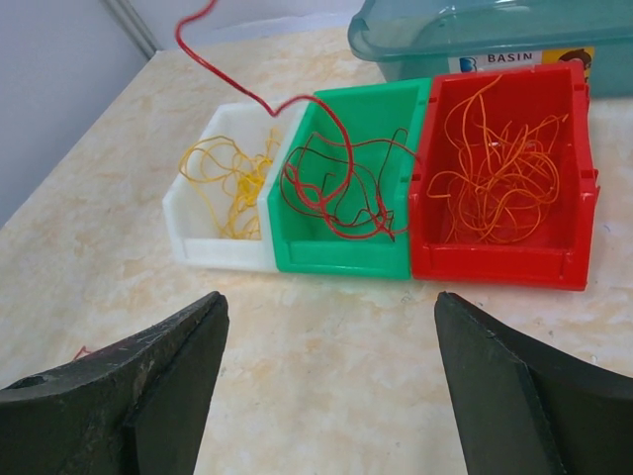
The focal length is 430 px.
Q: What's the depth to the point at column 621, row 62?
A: approximately 35 cm
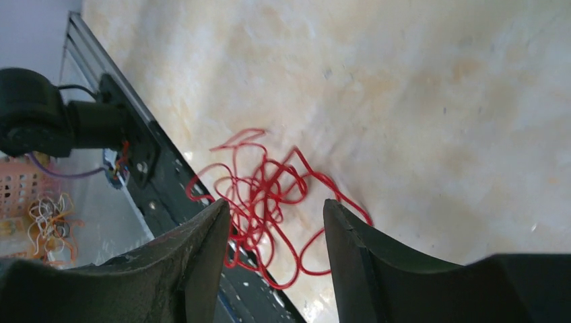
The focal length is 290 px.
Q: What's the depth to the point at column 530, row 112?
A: approximately 14 cm
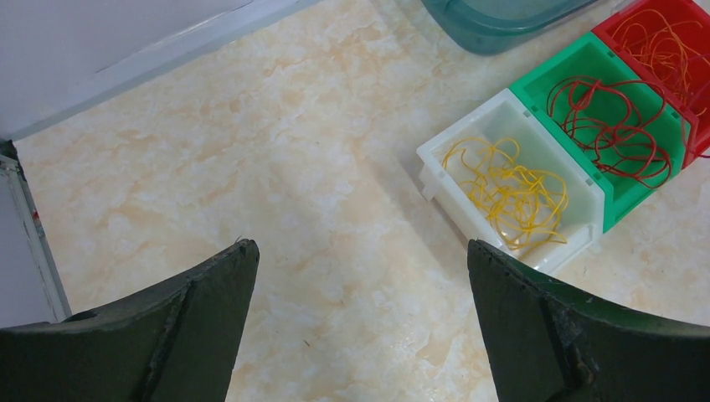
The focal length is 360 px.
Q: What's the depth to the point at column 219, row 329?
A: approximately 11 cm
